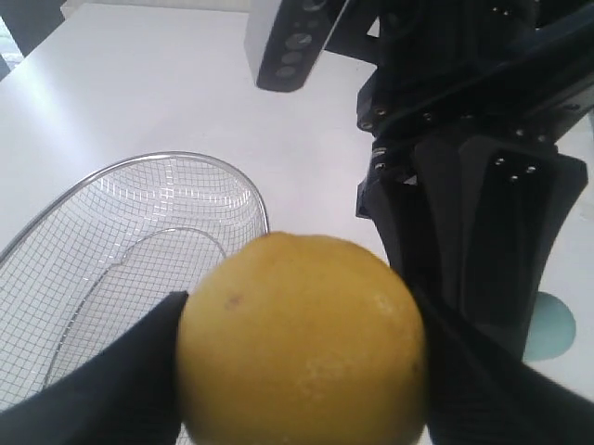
Q: What's the range from the camera to the lemon @ (302, 338)?
A: 8.3 centimetres
Q: Who's closer to the camera, the point at (574, 235) or the point at (272, 288)?
A: The point at (272, 288)
Q: Report the depth value at the point at (402, 399).
A: 8.6 centimetres
